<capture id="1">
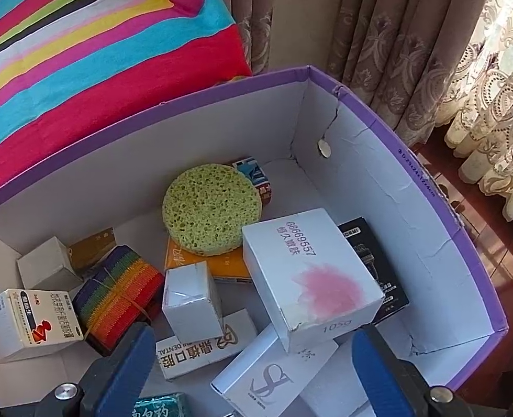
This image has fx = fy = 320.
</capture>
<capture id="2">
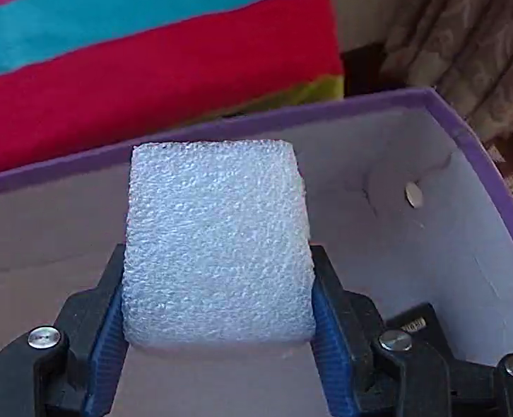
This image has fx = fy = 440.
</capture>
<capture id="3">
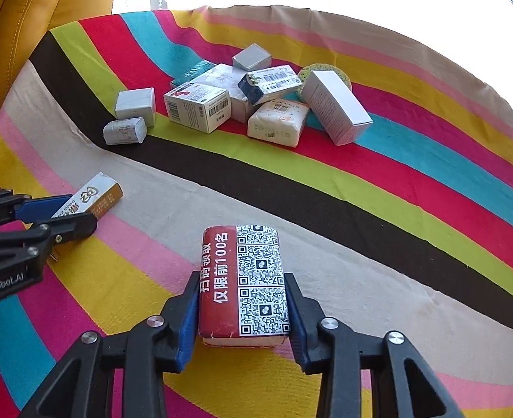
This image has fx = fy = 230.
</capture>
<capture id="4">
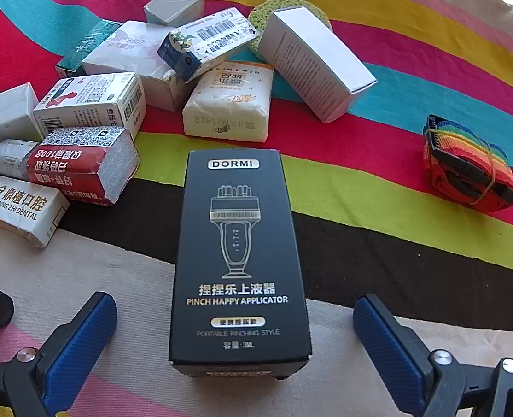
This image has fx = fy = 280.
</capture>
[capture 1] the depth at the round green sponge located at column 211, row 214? Around 258 mm
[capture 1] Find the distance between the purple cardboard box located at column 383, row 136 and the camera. Around 229 mm
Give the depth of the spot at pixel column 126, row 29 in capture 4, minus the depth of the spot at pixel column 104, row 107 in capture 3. -45 mm
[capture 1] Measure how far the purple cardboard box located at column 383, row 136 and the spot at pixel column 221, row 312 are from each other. Around 189 mm
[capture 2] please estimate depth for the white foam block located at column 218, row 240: Around 98 mm
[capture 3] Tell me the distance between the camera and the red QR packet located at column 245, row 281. Around 97 mm
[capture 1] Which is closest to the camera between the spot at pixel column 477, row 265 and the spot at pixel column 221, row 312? The spot at pixel column 477, row 265
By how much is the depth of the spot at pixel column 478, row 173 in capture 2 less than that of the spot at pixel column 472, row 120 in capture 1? 575 mm
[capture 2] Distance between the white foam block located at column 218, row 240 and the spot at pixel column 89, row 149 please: Around 135 mm
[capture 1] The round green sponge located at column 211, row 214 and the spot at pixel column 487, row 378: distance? Around 1006 mm
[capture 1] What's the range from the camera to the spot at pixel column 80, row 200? Around 237 mm
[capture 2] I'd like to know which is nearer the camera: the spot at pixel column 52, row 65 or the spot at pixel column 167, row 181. The spot at pixel column 167, row 181
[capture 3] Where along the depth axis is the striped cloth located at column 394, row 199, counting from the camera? Around 183 mm
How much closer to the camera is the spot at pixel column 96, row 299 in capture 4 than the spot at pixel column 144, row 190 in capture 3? 82 mm
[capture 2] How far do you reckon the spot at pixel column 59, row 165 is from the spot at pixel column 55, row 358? Around 137 mm
